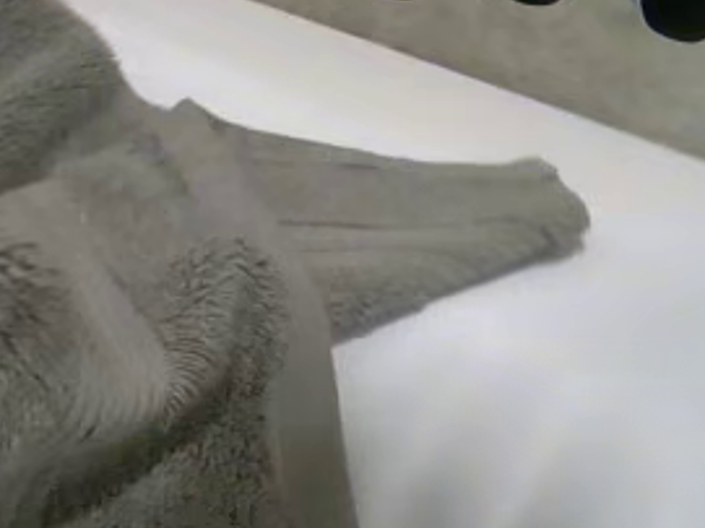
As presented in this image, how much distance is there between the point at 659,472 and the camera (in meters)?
0.286

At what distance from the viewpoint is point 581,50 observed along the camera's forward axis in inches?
25.38

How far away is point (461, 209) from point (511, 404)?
119 mm

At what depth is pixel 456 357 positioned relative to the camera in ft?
1.029

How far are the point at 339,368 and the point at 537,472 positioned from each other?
0.060 metres

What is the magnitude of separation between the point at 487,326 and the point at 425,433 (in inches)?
2.92

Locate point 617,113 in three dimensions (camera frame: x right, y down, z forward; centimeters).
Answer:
(16.0, -9.2, 64.7)

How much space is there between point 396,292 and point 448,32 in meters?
0.377

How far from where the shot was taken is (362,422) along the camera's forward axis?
0.268 m

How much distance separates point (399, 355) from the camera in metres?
0.305

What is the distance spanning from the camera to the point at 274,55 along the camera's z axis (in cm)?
58.6

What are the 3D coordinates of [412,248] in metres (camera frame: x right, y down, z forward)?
(0.020, -0.005, 0.361)

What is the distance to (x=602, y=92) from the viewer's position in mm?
647

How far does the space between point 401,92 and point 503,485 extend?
36.0 cm

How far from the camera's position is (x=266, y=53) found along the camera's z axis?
1.931 feet

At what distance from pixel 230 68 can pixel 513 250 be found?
0.716ft

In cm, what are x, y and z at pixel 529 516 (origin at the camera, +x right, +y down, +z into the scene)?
(4.2, 6.1, 25.2)

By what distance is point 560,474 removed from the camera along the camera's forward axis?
0.272m
